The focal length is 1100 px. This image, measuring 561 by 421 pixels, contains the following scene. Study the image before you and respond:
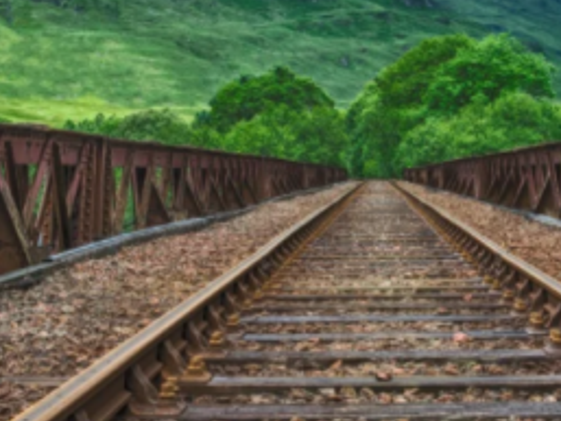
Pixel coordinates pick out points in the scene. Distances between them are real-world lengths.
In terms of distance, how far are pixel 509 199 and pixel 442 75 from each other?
54.0m

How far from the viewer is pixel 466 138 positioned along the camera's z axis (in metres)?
51.8

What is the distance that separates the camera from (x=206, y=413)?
4.92 m

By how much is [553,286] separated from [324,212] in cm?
1328

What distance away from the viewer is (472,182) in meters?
34.5

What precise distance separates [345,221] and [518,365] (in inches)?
596

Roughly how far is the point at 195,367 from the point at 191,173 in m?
16.3

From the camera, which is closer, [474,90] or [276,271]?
[276,271]

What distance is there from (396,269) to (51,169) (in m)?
4.59

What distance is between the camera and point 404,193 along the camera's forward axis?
132ft

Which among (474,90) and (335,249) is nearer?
(335,249)

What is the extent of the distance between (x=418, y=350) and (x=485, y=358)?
1.40 ft

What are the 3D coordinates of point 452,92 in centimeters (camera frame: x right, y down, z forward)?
(1208, -827, 7680)

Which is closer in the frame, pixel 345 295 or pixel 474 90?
pixel 345 295

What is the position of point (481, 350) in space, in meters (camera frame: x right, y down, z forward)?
(1.19, 0.83, 6.47)

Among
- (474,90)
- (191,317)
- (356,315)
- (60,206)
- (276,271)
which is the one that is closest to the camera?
(191,317)

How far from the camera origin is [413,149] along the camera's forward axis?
63751mm

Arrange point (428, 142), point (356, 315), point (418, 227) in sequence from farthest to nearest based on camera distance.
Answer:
point (428, 142), point (418, 227), point (356, 315)

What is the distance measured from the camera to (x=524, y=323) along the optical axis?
296 inches

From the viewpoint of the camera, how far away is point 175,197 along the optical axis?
20.7 m

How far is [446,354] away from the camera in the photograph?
6152mm

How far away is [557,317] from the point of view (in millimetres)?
7169

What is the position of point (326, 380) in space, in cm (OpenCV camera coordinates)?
(23, 86, 553)
